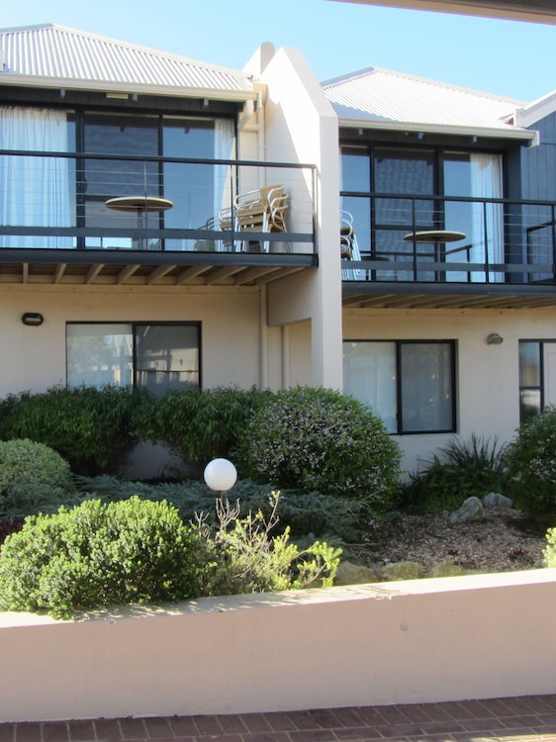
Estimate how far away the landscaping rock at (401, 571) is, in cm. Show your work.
Endpoints: (378, 572), (424, 569)
Physical size ≈ 33.3 cm
Size in pixels = sqrt((424 - 378)^2 + (572 - 569)^2) = 46 px
Focal length ≈ 760 px
Depth = focal length * physical size / size in pixels = 760 * 33.3 / 46 = 550.2 cm
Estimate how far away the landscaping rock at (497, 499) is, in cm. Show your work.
Endpoints: (481, 501), (512, 501)
Physical size ≈ 38.9 cm
Size in pixels = 512 - 481 = 31 px
Depth = focal length * physical size / size in pixels = 760 * 38.9 / 31 = 953.7 cm
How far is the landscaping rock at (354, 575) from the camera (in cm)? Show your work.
Endpoints: (334, 577), (378, 575)
Physical size ≈ 30.5 cm
Size in pixels = sqrt((378 - 334)^2 + (577 - 575)^2) = 44 px
Depth = focal length * physical size / size in pixels = 760 * 30.5 / 44 = 526.8 cm
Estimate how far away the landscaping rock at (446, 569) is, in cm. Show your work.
Endpoints: (427, 575), (464, 572)
Physical size ≈ 27.0 cm
Size in pixels = sqrt((464 - 427)^2 + (575 - 572)^2) = 37 px
Depth = focal length * physical size / size in pixels = 760 * 27.0 / 37 = 554.6 cm
